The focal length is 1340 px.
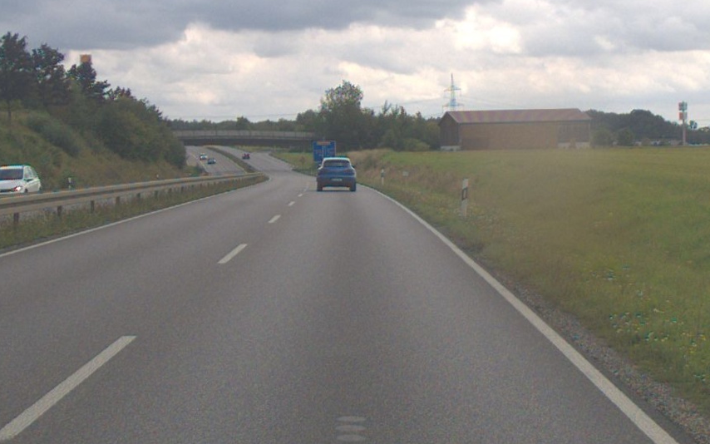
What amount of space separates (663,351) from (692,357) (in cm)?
54

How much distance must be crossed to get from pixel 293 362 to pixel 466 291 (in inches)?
211

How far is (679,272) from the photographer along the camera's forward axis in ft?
61.3

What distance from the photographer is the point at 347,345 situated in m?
10.9

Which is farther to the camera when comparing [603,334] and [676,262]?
[676,262]

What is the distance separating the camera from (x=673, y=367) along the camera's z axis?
9.94 metres

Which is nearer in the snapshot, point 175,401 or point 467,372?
point 175,401

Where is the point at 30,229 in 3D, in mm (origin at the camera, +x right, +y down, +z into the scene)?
(-6102, 112, 25529)

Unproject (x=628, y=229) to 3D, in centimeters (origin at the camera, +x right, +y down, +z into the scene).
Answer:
(551, 16, 2694)

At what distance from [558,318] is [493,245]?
8.71 meters

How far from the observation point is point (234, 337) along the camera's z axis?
11.5m

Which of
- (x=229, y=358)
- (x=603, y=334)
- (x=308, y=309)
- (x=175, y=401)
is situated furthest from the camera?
(x=308, y=309)

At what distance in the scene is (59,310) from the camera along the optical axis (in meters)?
13.6

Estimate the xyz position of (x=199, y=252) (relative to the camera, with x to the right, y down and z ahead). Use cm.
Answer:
(-244, 45, 2120)

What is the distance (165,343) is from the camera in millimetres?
11078

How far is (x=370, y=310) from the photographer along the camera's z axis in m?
13.4

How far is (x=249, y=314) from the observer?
42.7 feet

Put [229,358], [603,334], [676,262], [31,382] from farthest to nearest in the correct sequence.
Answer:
1. [676,262]
2. [603,334]
3. [229,358]
4. [31,382]

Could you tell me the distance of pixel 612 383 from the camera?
915cm

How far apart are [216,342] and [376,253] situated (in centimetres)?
1011

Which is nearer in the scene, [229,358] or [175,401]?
[175,401]

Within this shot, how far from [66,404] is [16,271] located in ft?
33.4

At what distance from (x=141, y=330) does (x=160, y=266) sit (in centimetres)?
679
